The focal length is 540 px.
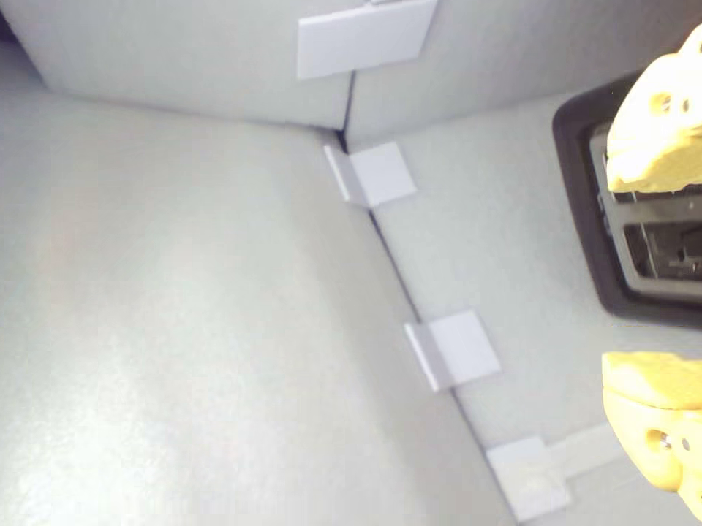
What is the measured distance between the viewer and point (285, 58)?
0.49m

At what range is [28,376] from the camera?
301mm

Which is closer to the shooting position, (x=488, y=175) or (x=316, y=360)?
(x=316, y=360)

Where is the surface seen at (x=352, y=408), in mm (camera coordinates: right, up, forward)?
(1, -116, 429)

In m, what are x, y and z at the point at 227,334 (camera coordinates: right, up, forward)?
(-0.091, -0.053, 0.393)

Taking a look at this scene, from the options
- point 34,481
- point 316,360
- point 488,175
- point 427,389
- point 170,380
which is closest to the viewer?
point 34,481

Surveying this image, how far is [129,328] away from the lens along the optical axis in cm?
35.2

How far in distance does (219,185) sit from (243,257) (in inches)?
2.95

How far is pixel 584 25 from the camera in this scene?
0.61m

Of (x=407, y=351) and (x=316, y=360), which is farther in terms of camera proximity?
(x=407, y=351)

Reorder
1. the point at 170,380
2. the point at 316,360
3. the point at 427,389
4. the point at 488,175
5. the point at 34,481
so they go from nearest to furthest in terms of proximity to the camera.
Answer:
the point at 34,481, the point at 170,380, the point at 316,360, the point at 427,389, the point at 488,175

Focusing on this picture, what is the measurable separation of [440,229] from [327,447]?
0.34m

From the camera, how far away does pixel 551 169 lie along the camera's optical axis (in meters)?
0.70

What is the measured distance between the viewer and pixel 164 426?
0.33 metres

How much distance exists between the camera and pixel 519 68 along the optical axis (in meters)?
0.65

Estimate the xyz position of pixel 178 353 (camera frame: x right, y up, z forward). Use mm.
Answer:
(-118, -62, 363)

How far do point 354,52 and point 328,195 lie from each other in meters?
0.14

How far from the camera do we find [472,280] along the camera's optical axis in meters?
0.64

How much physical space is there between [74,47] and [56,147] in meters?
0.07

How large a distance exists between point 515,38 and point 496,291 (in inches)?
10.74

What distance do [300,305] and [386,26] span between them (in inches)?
10.38

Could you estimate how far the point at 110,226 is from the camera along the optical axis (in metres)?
0.39

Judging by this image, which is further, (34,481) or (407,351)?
(407,351)
